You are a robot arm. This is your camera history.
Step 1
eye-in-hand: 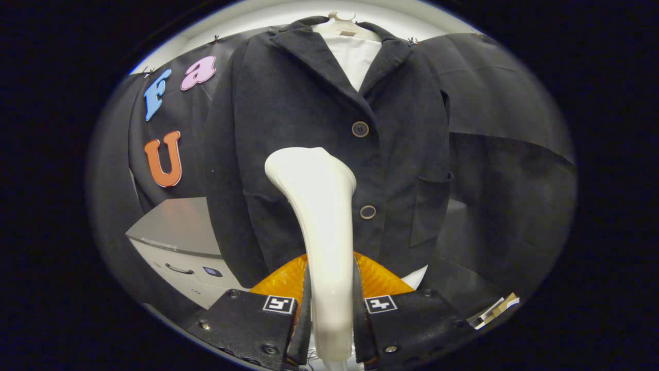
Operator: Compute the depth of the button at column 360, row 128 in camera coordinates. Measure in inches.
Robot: The button at column 360, row 128 is at a depth of 7.6 in.
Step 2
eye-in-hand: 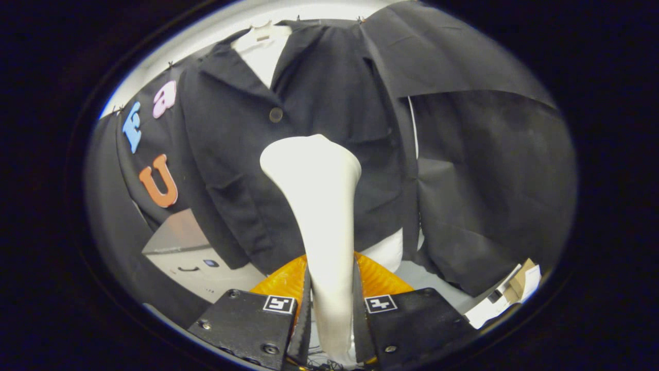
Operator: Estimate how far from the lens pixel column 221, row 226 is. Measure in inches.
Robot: The camera sees pixel column 221, row 226 at a depth of 8.6 in.
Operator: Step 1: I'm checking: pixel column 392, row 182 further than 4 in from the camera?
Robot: Yes
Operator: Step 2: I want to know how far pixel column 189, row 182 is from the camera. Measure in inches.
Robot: The estimated depth of pixel column 189, row 182 from the camera is 7.4 in.
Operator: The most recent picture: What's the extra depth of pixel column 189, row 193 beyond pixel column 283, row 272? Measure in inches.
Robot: Pixel column 189, row 193 is farther from the camera than pixel column 283, row 272 by 3.6 in.
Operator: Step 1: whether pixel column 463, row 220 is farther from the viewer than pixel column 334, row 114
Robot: Yes
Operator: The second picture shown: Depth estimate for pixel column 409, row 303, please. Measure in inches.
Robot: Looking through the camera, pixel column 409, row 303 is about 2.2 in away.
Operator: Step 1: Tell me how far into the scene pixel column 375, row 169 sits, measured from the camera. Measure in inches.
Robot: Pixel column 375, row 169 sits 8.3 in from the camera.
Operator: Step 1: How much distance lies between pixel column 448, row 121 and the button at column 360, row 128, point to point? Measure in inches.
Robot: As the crow flies, pixel column 448, row 121 to the button at column 360, row 128 is 7.9 in.
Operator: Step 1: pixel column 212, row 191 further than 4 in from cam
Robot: Yes
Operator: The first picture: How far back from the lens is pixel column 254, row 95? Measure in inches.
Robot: The camera depth at pixel column 254, row 95 is 6.4 in.
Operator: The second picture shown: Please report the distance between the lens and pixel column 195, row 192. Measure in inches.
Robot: Measured from the camera, pixel column 195, row 192 is 7.6 in away.
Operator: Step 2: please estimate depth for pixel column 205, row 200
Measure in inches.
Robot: The depth of pixel column 205, row 200 is 8.0 in.
